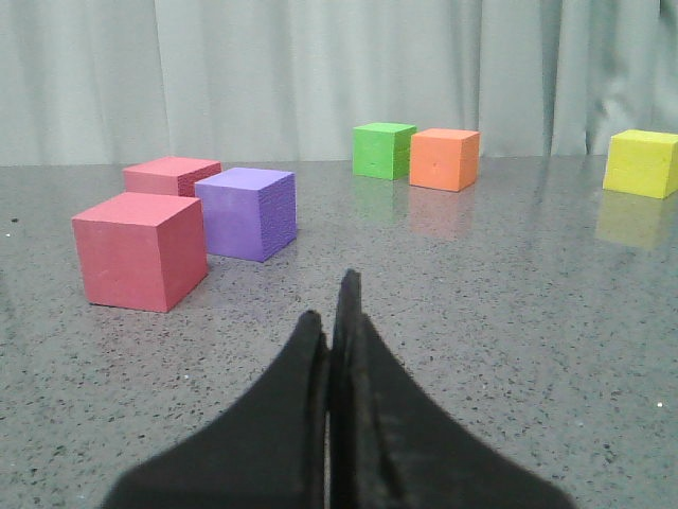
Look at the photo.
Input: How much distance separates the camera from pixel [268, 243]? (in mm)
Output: 417 mm
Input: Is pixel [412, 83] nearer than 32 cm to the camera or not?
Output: Nope
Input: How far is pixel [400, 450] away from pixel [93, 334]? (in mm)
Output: 299 mm
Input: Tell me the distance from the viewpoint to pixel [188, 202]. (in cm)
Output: 36.4 cm
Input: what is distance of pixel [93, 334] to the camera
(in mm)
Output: 316 mm
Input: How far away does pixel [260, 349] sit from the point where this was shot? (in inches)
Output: 11.7 in
